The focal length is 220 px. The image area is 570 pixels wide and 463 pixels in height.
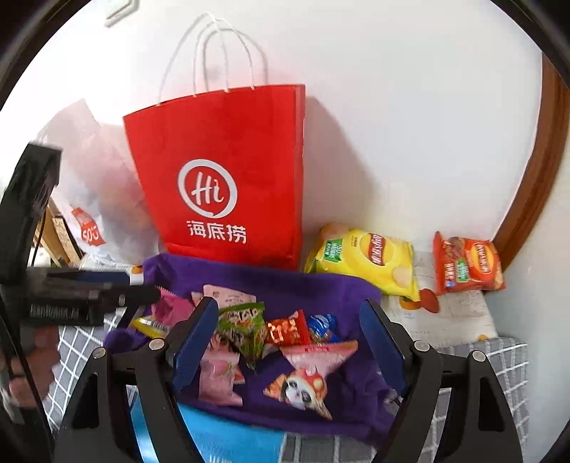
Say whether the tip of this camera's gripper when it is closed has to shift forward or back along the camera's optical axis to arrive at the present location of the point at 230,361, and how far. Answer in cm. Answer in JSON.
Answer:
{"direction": "forward", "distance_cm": 6.6}

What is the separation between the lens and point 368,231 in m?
0.39

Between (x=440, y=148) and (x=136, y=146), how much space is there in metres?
0.44

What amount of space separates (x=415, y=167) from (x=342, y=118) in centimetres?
14.3

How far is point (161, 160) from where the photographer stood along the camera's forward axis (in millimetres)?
229

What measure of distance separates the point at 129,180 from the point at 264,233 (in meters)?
0.26

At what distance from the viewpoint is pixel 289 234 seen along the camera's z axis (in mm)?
276

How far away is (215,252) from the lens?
0.32 meters

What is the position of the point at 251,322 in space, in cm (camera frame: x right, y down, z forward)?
(-4.4, 9.0, 23.6)

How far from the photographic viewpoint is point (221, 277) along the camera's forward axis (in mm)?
323

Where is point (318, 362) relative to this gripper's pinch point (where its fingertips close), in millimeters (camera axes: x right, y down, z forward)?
(26, 78, 58)

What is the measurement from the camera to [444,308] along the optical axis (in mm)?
297

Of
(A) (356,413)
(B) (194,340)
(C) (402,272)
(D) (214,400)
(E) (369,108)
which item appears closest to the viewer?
(B) (194,340)

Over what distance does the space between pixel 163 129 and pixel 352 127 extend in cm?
25.0

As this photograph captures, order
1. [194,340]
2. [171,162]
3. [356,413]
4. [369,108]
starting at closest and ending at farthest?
[194,340] < [356,413] < [171,162] < [369,108]

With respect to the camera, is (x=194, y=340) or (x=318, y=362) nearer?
(x=194, y=340)

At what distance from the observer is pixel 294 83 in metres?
0.24

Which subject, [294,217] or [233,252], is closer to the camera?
[294,217]

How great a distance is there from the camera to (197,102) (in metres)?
0.18

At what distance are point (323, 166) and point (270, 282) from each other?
0.633ft

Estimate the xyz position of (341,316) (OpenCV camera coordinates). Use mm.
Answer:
(67, 97, 275)

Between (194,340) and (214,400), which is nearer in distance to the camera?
(194,340)

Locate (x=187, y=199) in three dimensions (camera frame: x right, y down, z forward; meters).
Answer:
(-0.136, -0.058, 0.267)

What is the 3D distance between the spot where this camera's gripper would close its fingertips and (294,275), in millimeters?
181

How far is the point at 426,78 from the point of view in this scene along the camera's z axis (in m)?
0.20

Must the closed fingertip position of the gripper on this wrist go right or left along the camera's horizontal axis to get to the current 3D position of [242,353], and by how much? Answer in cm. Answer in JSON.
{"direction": "left", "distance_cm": 5.5}

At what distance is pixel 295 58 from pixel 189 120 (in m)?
0.16
